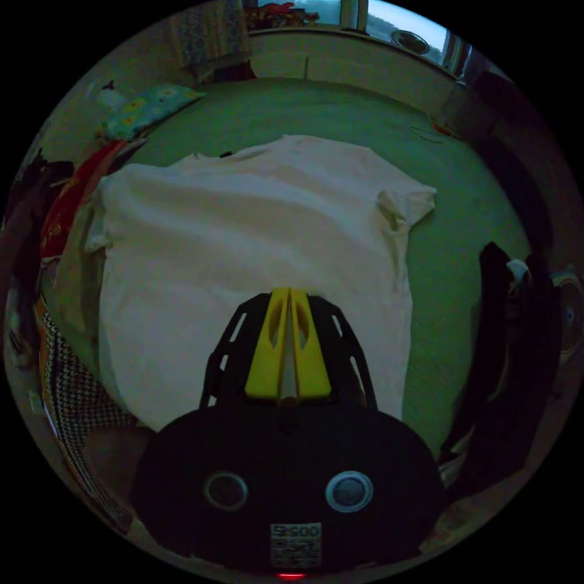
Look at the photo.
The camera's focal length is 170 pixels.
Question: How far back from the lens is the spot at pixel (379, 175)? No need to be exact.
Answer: 0.31 meters.

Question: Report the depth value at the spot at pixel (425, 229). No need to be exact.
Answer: 0.28 meters.

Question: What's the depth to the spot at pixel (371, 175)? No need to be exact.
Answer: 0.30 meters.

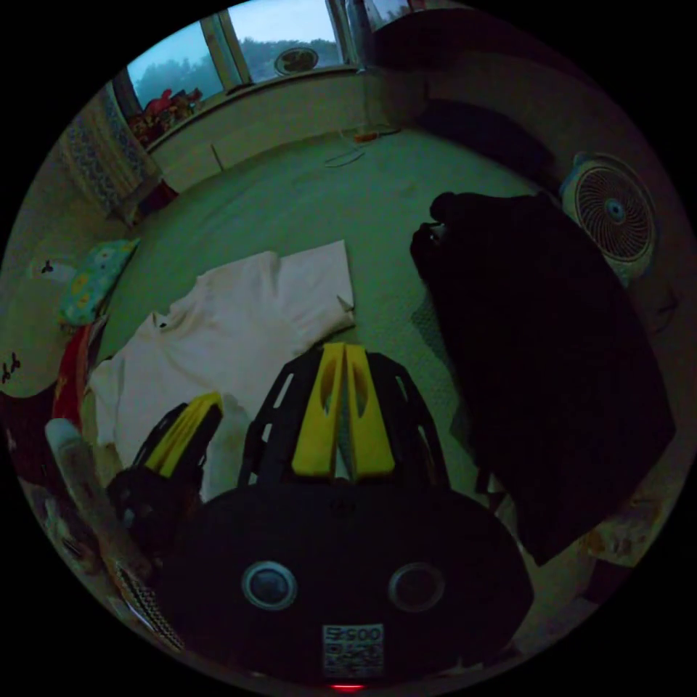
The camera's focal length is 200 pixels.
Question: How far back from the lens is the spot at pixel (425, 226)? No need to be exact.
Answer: 0.35 meters.

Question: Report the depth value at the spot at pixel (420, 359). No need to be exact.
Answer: 0.31 meters.

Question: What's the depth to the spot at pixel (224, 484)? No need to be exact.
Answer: 0.29 meters.

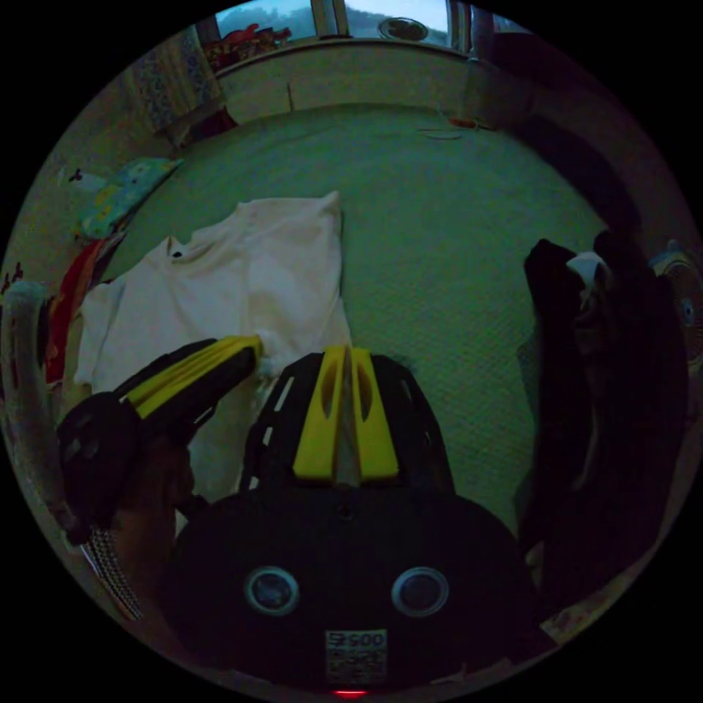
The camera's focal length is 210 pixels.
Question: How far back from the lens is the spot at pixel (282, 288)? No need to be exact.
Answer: 0.27 meters.

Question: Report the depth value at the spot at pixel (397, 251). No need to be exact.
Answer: 0.28 meters.

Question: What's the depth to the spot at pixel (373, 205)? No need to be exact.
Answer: 0.31 meters.

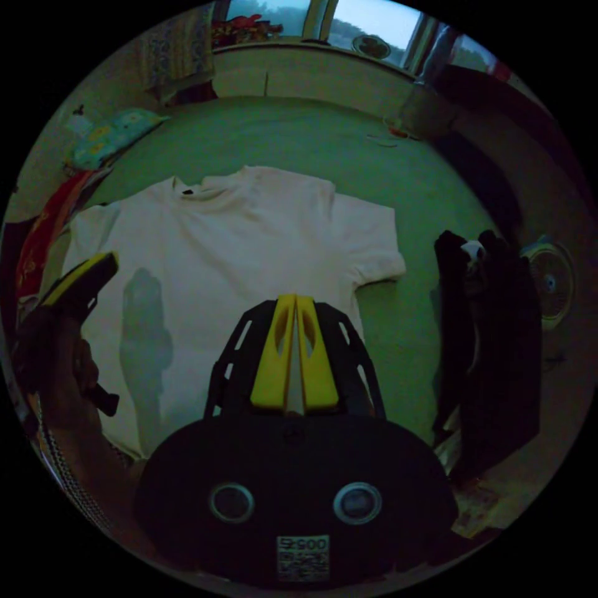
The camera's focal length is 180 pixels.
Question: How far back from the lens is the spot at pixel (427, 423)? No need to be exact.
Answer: 0.26 meters.

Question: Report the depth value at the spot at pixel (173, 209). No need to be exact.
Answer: 0.33 meters.

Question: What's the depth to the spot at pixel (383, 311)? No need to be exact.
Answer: 0.32 meters.

